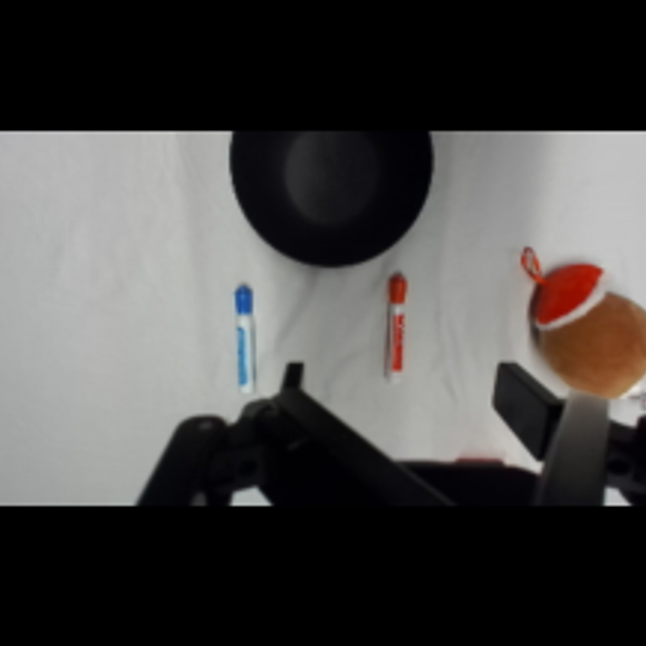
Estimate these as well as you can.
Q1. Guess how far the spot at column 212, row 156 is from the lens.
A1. 36.5 cm

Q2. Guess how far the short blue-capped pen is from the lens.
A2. 40.4 cm

